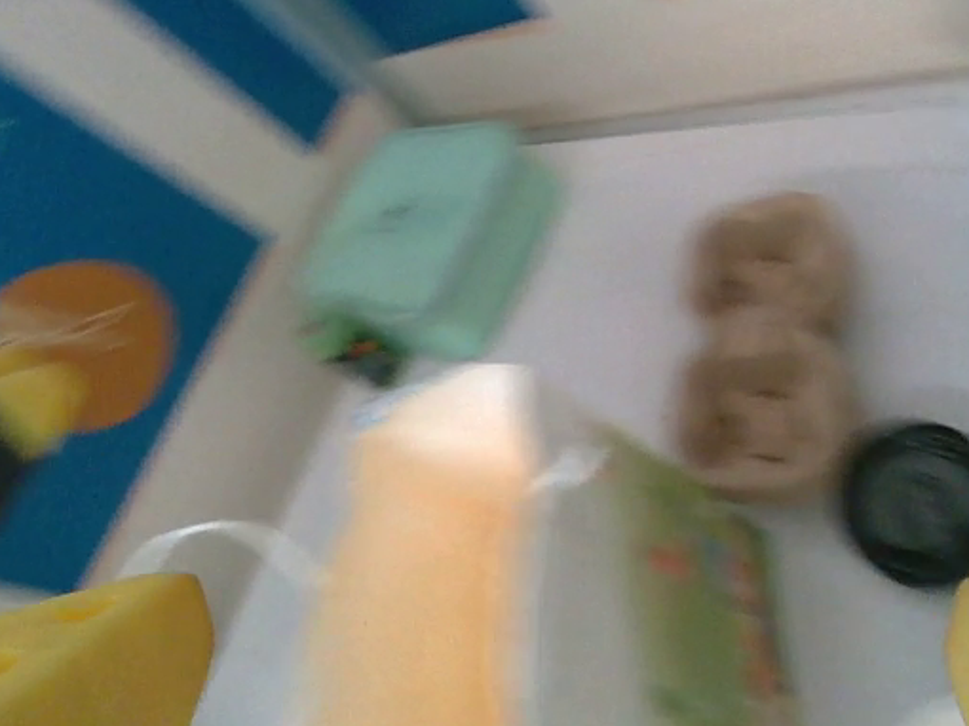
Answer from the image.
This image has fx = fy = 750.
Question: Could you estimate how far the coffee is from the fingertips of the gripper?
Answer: 391 millimetres.

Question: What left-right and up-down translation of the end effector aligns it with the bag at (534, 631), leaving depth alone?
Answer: Left 14 millimetres and down 131 millimetres.

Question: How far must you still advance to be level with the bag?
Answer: 116 millimetres.

